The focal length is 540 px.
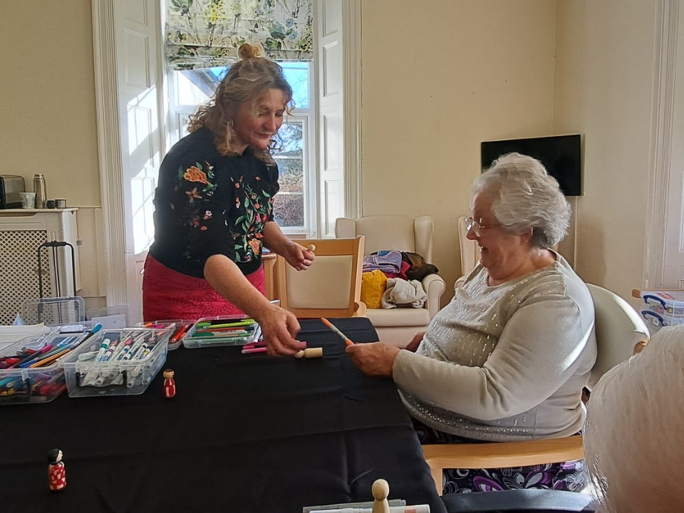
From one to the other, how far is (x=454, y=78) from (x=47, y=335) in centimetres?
370

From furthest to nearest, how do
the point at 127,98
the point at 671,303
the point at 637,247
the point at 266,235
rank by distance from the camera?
1. the point at 127,98
2. the point at 637,247
3. the point at 671,303
4. the point at 266,235

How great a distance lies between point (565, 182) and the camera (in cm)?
393

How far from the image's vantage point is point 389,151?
14.1 ft

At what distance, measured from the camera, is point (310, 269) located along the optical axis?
2.44 meters

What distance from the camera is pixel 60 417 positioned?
3.24 ft

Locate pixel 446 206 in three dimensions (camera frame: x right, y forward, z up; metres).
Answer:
(0.85, 4.35, 0.40)

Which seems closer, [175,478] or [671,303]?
[175,478]

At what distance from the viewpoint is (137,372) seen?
3.60 feet

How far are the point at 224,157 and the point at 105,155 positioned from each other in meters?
2.98

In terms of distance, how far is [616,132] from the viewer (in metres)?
3.38

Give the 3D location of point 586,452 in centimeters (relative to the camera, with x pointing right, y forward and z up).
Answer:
(24, 51, -19)

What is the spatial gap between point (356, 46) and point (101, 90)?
6.20 feet

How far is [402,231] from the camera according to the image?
4.13m

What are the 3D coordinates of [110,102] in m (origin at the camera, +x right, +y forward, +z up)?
(-1.66, 3.95, 1.10)

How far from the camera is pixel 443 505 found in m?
0.68

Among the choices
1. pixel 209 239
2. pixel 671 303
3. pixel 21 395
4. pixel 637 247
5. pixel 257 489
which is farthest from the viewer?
pixel 637 247

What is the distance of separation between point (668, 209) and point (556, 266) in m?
2.19

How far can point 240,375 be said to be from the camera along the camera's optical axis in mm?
1198

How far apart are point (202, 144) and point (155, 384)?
597 millimetres

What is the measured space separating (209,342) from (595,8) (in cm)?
363

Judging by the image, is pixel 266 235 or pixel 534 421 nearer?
pixel 534 421

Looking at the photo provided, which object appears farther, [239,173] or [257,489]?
[239,173]
